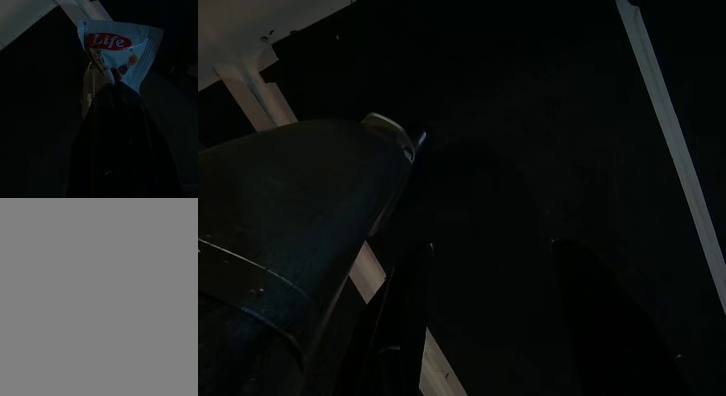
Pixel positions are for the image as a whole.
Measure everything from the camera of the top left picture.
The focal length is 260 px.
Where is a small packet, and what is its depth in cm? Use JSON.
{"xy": [117, 53], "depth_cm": 11.8}
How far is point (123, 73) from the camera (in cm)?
11.6
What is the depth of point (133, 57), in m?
0.121
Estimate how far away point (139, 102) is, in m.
0.088
